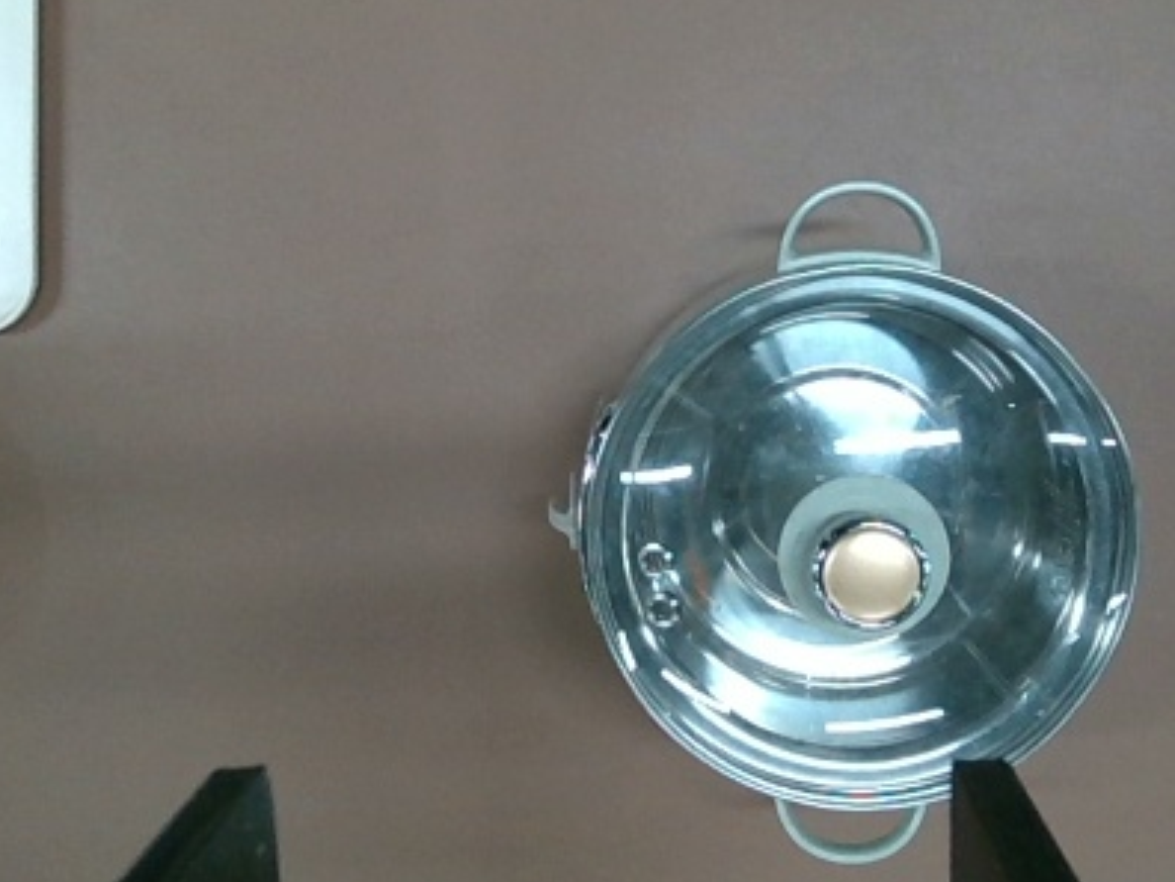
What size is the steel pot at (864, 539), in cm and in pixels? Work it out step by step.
Physical size ≈ 24.2 cm
Opposite edges: (665, 728), (1053, 339)
Size in the image = √((1053 − 665)² + (728 − 339)²) = 549 px
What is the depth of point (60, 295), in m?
0.646
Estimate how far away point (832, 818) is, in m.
0.603
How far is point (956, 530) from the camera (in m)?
0.587
